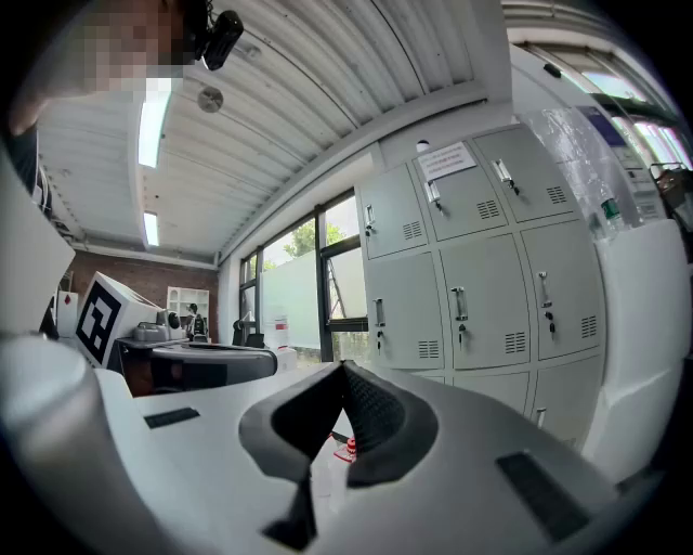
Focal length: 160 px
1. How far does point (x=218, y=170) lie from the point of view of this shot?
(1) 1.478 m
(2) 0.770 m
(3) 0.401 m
(1)
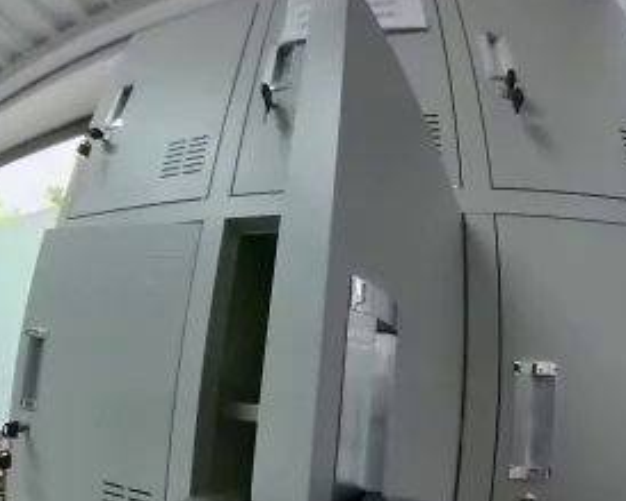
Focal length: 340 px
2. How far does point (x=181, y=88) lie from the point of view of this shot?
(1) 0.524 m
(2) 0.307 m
(1)
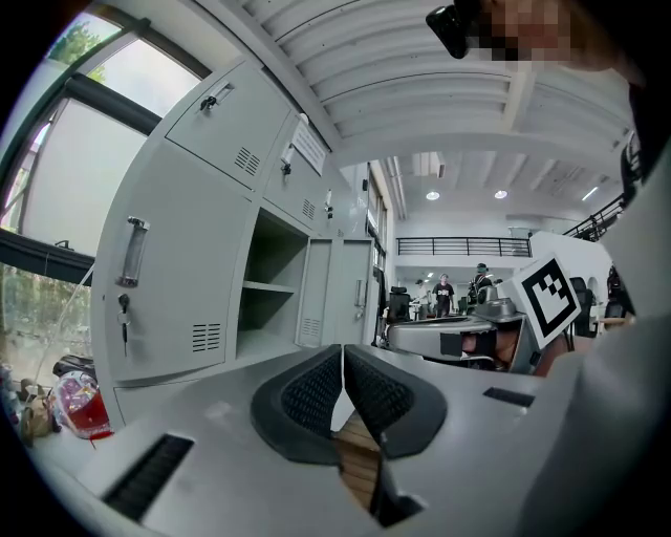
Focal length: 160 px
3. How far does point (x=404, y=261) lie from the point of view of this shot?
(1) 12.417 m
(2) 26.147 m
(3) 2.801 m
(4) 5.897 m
(4)
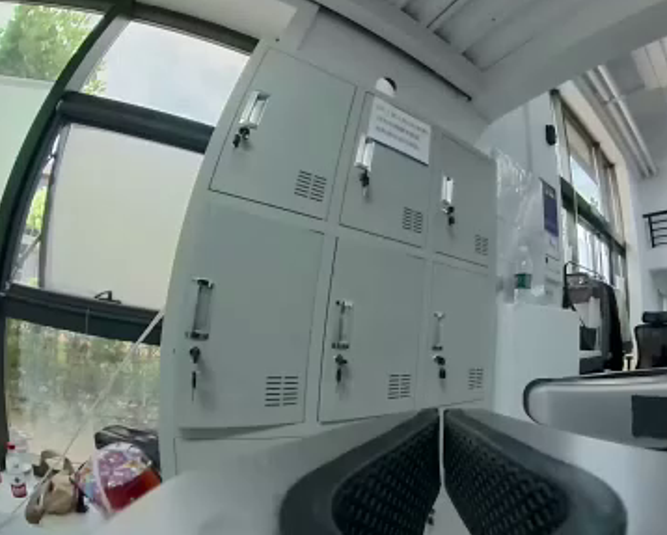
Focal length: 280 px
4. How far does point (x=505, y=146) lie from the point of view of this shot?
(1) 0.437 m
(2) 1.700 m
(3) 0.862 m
(2)
